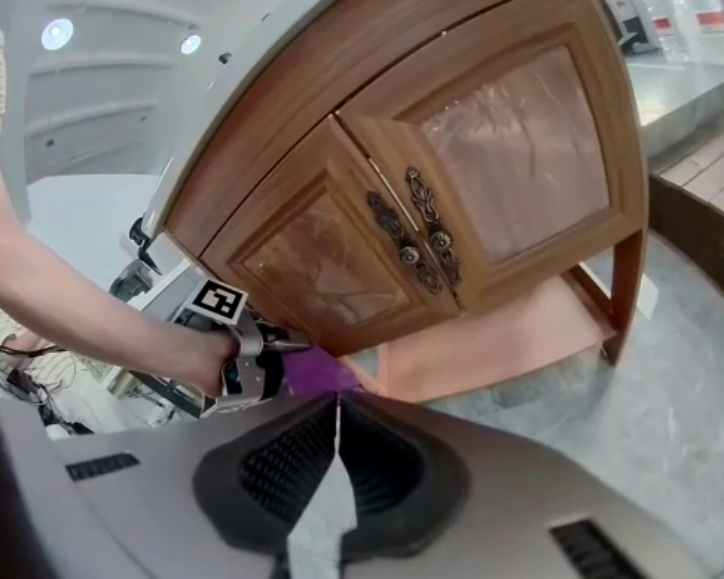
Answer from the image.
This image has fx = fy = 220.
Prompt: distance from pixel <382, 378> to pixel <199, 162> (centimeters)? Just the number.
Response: 62

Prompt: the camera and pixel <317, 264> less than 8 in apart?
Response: No

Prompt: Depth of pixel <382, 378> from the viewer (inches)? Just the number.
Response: 24

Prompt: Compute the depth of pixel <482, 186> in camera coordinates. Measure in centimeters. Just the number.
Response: 20

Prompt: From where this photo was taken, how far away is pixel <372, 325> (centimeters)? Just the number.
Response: 33

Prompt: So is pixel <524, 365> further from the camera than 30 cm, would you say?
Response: Yes

